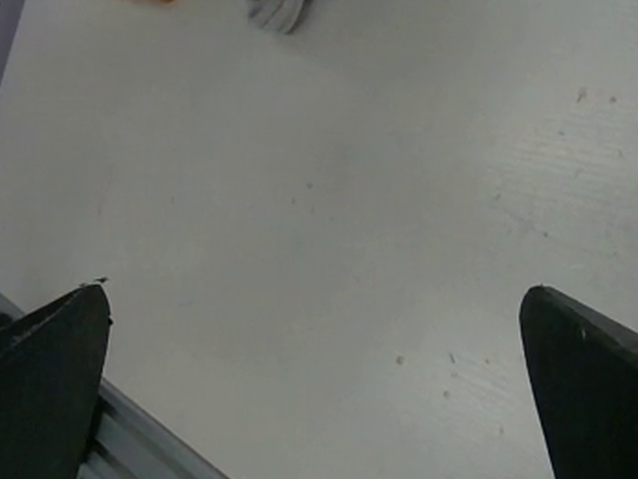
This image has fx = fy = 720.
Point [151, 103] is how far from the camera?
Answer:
Approx. 0.570 m.
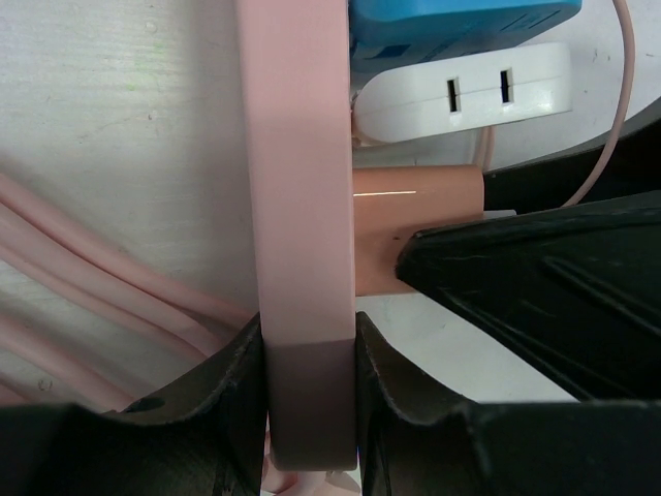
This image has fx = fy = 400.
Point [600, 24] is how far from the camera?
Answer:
Approx. 0.224 m.
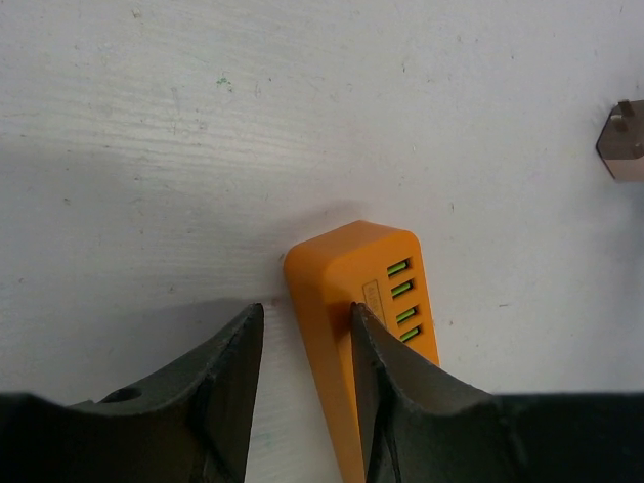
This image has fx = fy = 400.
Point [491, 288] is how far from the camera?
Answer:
Approx. 0.238 m.
